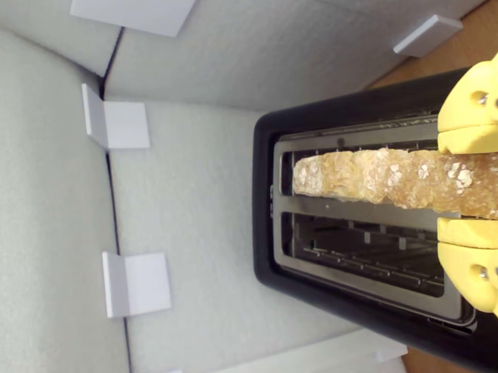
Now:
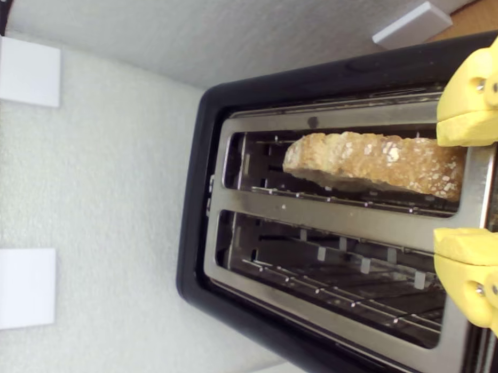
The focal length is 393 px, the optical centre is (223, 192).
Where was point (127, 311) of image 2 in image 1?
[220, 295]
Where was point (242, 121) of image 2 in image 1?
[289, 143]
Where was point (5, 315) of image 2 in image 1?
[139, 304]
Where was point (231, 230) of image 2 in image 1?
[291, 226]
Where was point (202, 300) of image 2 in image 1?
[276, 281]
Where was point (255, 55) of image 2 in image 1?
[295, 78]
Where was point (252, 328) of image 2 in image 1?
[317, 298]
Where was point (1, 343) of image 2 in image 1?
[138, 324]
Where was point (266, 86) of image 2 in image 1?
[303, 114]
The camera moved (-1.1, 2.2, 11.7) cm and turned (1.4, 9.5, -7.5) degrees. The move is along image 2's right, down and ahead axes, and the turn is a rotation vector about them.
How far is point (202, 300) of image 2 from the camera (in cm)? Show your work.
Match in image 1: (276, 281)
Lens distortion: small
With the camera's turn undone = (276, 281) rotated by (-1.4, -9.5, 7.5) degrees = (198, 292)
Parallax in y = 292 - 300 = -8 px, too small to triangulate
Depth: about 40.2 cm
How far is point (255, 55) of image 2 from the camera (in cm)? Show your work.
Match in image 1: (295, 78)
Lens distortion: small
With the camera's turn undone = (295, 78) rotated by (-1.4, -9.5, 7.5) degrees = (242, 96)
Parallax in y = 96 - 55 = 41 px
Pixels from centre = 96 - 192 = -96 px
Depth = (focal length * move down - pixels from centre * move ahead) / parallax = (393 * 2.2 - (-96) * 11.7) / 41 = (864.6 - (-1123.2)) / 41 = 1987.8 / 41 = 48.5 cm
